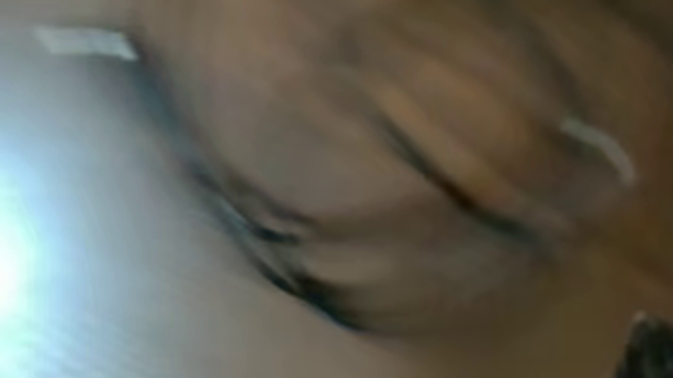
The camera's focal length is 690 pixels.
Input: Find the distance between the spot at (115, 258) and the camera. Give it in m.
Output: 0.300 m
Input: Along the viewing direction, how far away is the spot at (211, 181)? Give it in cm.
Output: 29.9 cm
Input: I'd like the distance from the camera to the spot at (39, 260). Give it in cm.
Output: 29.4 cm
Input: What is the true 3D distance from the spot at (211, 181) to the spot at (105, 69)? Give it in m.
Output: 0.066 m
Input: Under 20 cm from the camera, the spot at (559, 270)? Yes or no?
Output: no
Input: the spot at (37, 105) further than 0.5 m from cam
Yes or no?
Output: no
